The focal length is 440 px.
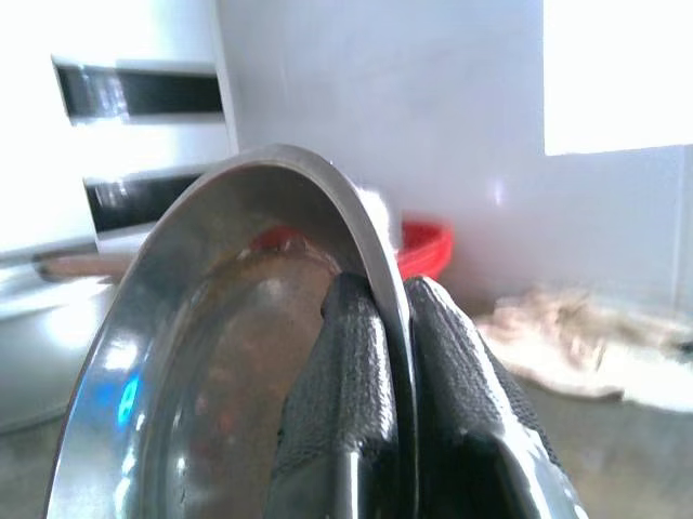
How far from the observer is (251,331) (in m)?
0.16

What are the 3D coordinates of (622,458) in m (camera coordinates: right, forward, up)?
(0.173, 0.277, -0.130)

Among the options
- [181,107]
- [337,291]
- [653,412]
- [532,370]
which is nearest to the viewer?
[337,291]

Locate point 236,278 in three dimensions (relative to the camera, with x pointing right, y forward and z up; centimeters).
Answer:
(-4.4, 17.5, -1.0)

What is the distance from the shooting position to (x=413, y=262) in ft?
1.39

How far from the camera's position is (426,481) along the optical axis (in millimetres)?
65

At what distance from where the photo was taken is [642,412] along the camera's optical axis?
12.51 inches

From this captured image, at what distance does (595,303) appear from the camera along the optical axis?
18.62 inches

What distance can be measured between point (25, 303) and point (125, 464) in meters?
0.27

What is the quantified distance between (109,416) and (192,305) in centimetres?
5.7

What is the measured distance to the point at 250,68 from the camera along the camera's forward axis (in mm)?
844

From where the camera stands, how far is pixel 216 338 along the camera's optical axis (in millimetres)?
177

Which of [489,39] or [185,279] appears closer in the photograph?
[185,279]

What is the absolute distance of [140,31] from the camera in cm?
78.8

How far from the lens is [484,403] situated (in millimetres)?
60

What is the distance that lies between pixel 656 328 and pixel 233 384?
417 millimetres

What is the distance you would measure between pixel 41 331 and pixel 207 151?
0.57m

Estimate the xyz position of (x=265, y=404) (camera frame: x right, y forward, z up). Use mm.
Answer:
(-27, 144, -50)

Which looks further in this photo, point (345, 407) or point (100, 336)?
point (100, 336)

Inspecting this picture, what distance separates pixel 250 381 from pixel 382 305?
0.306 feet

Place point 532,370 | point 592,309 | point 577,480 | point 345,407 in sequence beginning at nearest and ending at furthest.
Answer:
point 345,407 < point 577,480 < point 532,370 < point 592,309

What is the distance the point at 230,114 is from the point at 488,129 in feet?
1.87
